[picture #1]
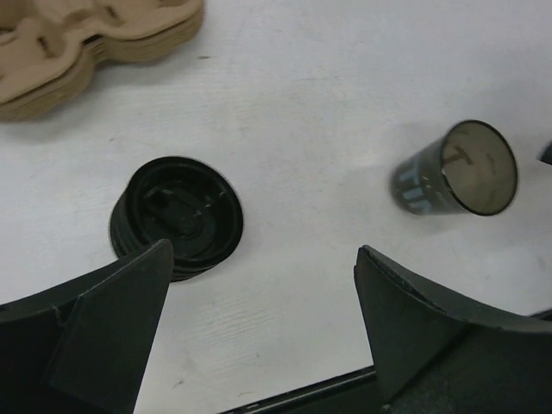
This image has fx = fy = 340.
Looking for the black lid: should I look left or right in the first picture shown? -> Left.
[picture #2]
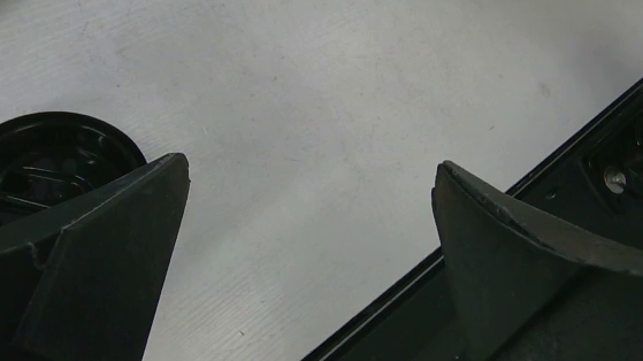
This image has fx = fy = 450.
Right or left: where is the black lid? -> Left.
